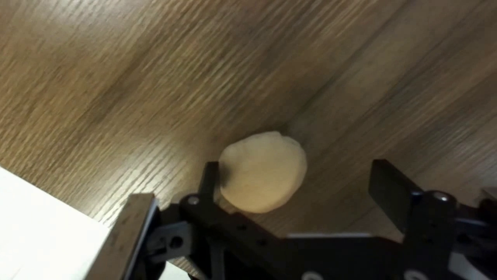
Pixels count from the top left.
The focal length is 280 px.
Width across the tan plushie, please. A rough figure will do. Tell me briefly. roughly 5 cm
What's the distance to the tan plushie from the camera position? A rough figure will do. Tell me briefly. I'd estimate 15 cm.
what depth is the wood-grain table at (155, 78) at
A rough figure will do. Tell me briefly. Its depth is about 15 cm.
